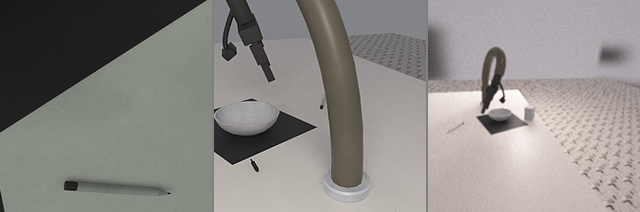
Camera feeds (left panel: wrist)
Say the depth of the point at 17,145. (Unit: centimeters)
24.0 cm
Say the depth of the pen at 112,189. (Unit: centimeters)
29.4 cm
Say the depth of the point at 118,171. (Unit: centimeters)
28.6 cm
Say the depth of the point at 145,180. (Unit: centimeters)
30.5 cm
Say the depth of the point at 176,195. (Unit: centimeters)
33.8 cm
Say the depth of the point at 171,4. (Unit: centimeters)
16.9 cm
